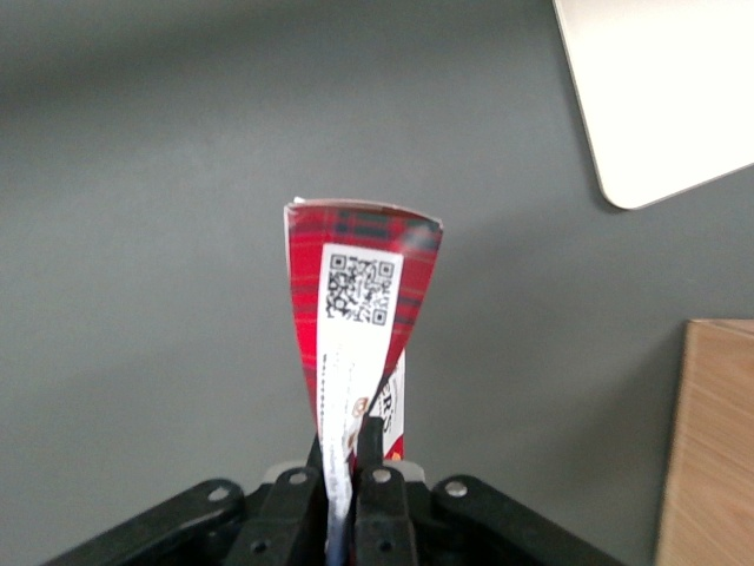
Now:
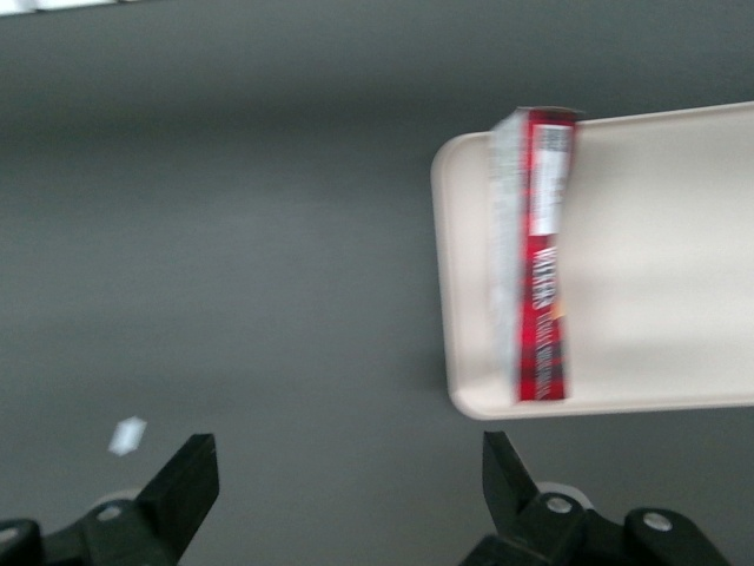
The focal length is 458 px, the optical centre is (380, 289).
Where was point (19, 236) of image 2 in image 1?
[165, 155]
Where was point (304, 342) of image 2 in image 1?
[470, 182]
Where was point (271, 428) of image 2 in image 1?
[457, 272]
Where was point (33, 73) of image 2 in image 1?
out of view
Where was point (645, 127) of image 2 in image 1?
out of view
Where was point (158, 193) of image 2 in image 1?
[302, 74]
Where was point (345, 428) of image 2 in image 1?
[521, 251]
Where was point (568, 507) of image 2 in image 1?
on the gripper
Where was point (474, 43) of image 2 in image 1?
out of view
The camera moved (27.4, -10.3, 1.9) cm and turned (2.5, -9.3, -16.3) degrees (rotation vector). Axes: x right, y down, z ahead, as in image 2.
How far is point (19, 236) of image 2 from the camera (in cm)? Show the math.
Same point in image 1: (165, 155)
Lens distortion: small
Corrected for the turn = (165, 155) rotated by (-2.5, 9.3, 16.3) degrees = (291, 142)
Parallax in x = 291 - 19 = 272 px
Pixels from centre = 291 - 380 = -89 px
Depth = (focal length * move right - pixels from centre * move ahead) / parallax = (458 * 27.4 - (-89) * 1.9) / 272 = (12549.2 - (-169.1)) / 272 = 12718.3 / 272 = 46.8 cm
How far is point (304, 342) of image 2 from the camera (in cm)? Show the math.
Same point in image 1: (470, 182)
Lens distortion: small
Corrected for the turn = (470, 182) rotated by (-2.5, 9.3, 16.3) degrees = (574, 239)
Parallax in x = 574 - 304 = 270 px
Pixels from centre = 574 - 380 = 194 px
Depth = (focal length * move right - pixels from centre * move ahead) / parallax = (458 * 27.4 - 194 * 1.9) / 270 = (12549.2 - 368.6) / 270 = 12180.6 / 270 = 45.1 cm
